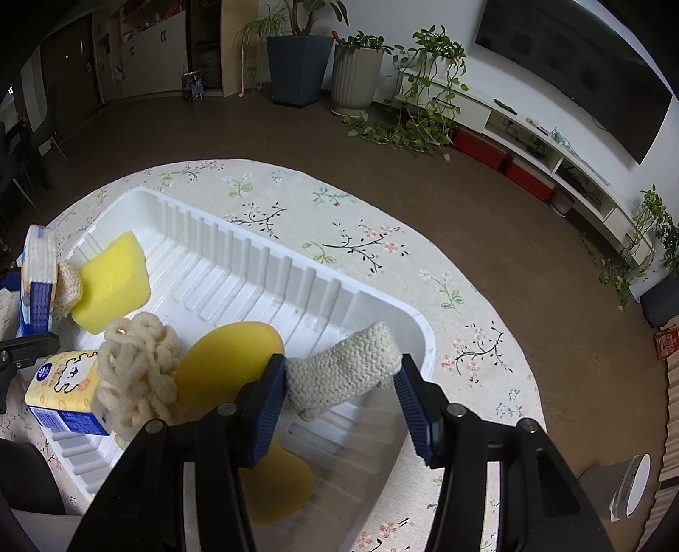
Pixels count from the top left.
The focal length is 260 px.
Query: From where the camera is, is the spot at (521,482) the more distant one compared to the spot at (279,94)? Reply YES or NO.
Result: NO
Query: From where the camera is, is the spot at (293,117) the more distant one compared to the spot at (258,314)? Reply YES or NO.
Result: YES
Query: From where the camera is, is the spot at (503,401) the more distant one compared to the spot at (462,438)? Reply YES or NO.
Result: YES
Query: How far would I have to move to get from the spot at (289,124) to the spot at (279,94) in a straight line?
Result: 40.0 cm
